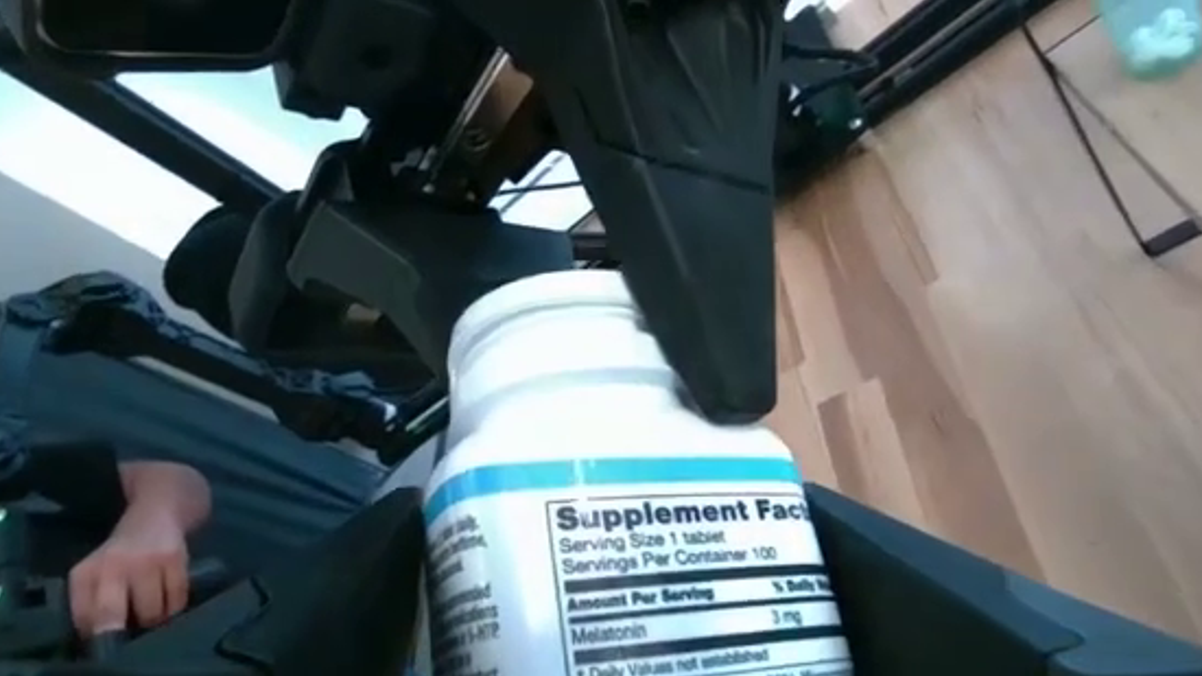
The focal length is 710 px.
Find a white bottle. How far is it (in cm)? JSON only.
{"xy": [645, 661], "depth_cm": 7.3}
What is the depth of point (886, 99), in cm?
53.8
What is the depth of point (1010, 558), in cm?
34.8
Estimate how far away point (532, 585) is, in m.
0.077
